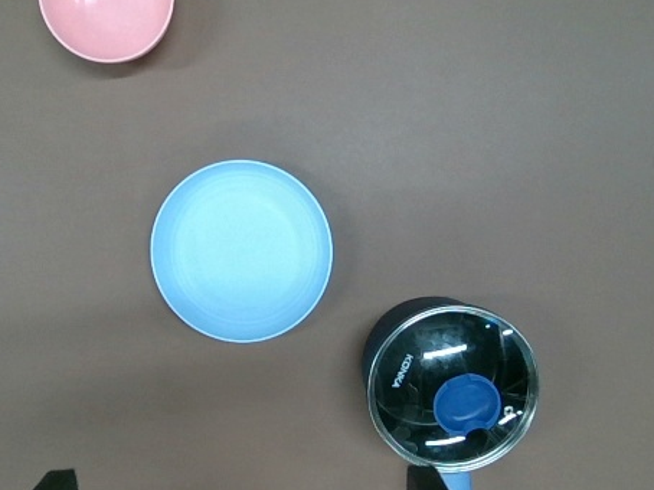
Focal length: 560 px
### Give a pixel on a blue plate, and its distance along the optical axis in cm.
(241,251), 62.2 centimetres

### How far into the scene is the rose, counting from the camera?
not in this picture

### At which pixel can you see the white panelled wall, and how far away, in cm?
not visible

